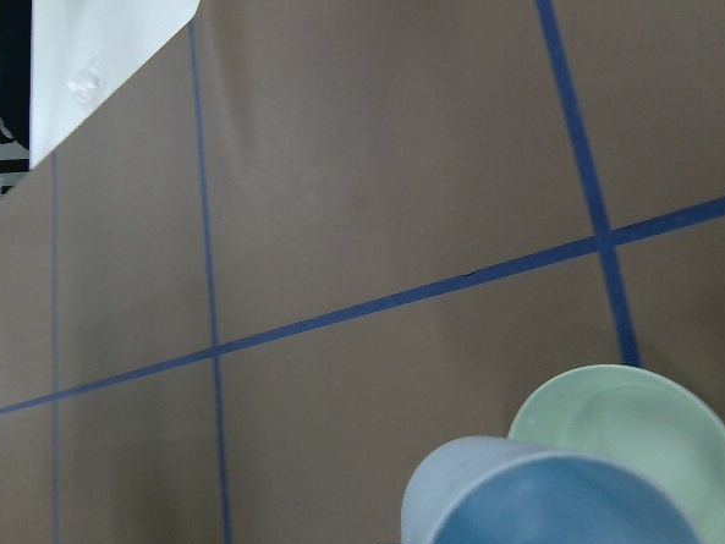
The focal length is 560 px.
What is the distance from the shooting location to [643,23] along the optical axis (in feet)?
1.11

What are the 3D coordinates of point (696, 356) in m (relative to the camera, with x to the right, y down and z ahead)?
(0.182, 0.046, 0.308)

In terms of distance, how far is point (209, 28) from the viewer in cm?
64.4

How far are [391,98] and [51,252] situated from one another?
68.7 centimetres

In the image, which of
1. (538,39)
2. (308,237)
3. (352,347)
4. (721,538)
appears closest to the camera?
(721,538)

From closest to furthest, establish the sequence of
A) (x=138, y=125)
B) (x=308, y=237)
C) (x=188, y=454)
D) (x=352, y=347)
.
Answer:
(x=352, y=347) < (x=308, y=237) < (x=188, y=454) < (x=138, y=125)

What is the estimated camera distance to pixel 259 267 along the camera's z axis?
0.56 metres

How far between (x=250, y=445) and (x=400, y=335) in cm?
21.0

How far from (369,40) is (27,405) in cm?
81.1

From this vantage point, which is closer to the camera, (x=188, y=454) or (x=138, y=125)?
(x=188, y=454)

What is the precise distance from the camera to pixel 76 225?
84.7 centimetres

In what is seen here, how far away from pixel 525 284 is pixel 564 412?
0.09 metres

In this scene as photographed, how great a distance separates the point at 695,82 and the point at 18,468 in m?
1.04

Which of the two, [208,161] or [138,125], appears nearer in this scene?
[208,161]

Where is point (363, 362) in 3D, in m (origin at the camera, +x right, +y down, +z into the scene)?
(0.001, 0.074, 0.458)

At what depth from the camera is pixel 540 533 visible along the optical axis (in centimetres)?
20.9

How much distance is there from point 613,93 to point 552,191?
2.69 inches

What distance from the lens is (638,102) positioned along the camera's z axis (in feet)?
1.11

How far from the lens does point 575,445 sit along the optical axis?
0.34 m

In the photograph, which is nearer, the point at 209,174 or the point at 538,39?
the point at 538,39

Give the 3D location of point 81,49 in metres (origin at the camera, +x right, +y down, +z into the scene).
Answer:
(-0.548, -0.434, 1.096)

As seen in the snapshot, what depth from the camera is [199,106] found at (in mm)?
647

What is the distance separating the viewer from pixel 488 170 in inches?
15.69
